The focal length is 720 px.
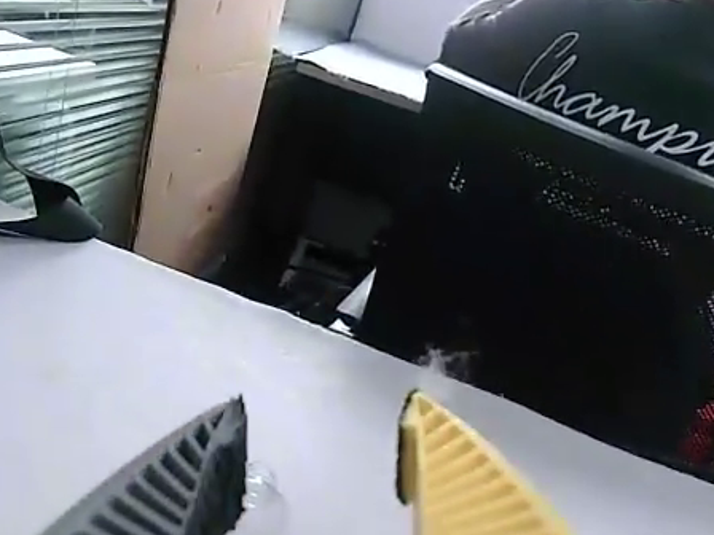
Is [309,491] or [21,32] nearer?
[309,491]

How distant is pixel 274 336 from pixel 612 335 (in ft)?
0.926

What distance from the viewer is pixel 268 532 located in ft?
1.119

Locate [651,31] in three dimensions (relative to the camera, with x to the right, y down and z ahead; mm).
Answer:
(290, -234, 739)

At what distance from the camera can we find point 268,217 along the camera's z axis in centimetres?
176.3

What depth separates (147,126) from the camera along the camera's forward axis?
0.999 m

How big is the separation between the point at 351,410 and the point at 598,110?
1.527ft

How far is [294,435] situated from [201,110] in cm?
82.7

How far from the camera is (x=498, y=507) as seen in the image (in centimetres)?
10.5

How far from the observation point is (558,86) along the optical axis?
2.531 feet

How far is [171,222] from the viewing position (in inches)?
46.33

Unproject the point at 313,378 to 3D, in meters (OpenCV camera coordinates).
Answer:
(-0.029, 0.072, 0.469)

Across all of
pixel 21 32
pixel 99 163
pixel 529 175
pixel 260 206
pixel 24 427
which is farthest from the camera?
pixel 260 206

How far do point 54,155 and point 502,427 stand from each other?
643 mm

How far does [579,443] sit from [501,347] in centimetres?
15.1

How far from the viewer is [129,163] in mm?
1012

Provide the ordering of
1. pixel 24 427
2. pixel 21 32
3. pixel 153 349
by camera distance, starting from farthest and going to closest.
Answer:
pixel 21 32 → pixel 153 349 → pixel 24 427

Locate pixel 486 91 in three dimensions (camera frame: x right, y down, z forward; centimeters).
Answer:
(9.2, -12.5, 52.0)

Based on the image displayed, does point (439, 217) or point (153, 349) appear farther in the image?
point (439, 217)

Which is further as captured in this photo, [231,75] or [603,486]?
[231,75]

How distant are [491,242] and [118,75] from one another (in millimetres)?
576

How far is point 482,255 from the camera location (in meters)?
0.601

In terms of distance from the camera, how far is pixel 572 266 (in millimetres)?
574
